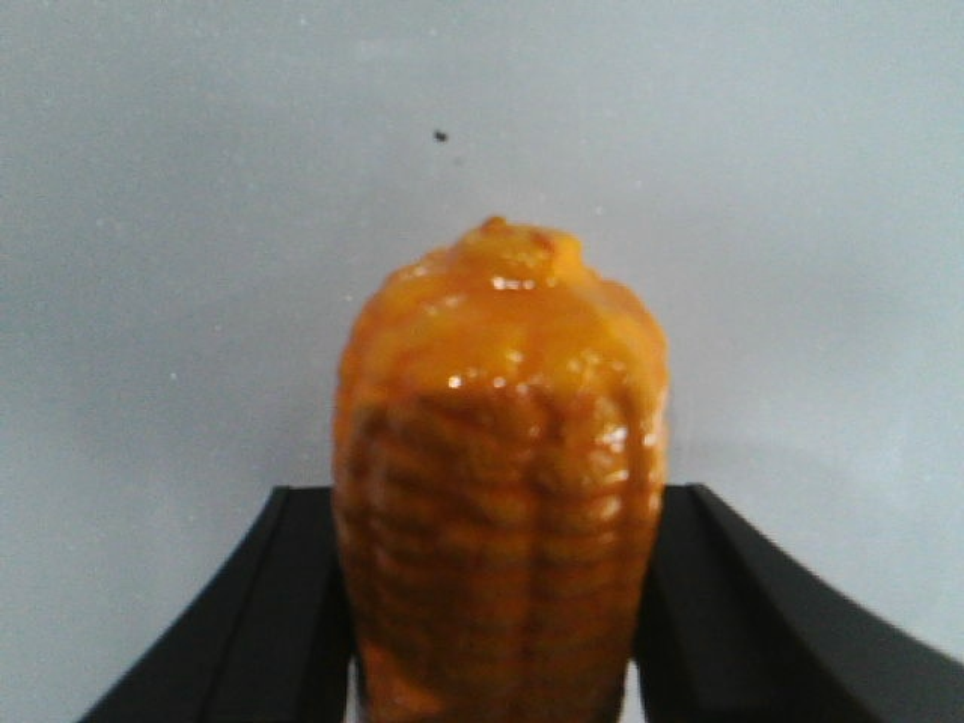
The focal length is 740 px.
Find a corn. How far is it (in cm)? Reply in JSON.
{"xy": [500, 433], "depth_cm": 7.6}
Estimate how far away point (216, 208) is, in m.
0.109
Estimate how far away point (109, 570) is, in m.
0.128
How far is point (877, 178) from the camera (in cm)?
10.8
